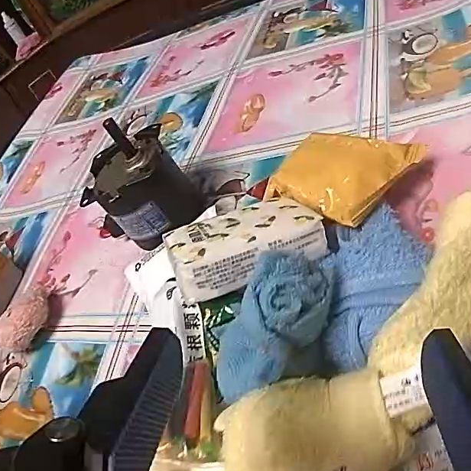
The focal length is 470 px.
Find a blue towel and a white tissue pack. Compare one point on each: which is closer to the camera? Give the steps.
Blue towel: pixel (352, 300), depth ≈ 19.1 cm
White tissue pack: pixel (245, 254), depth ≈ 21.3 cm
Comparison: 19.1 < 21.3
Answer: blue towel
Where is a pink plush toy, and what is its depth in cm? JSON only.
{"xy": [24, 319], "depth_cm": 28.5}
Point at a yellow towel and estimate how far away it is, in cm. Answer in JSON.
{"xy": [352, 415], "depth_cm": 14.7}
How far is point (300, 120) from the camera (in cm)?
36.0
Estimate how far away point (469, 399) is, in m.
0.085
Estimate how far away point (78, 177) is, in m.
0.457
